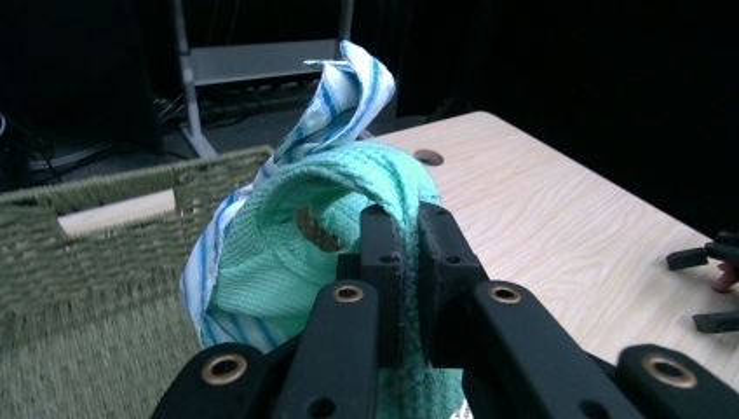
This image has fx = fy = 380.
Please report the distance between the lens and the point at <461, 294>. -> about 7.8 centimeters
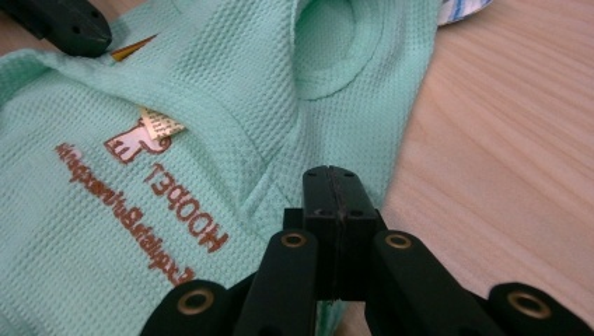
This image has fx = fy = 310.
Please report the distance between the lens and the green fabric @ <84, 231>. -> about 11.8 centimeters
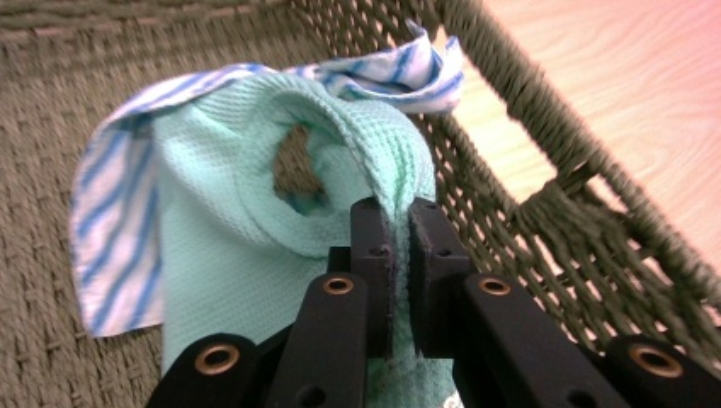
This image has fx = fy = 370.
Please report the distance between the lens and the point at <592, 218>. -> about 12.3 centimeters
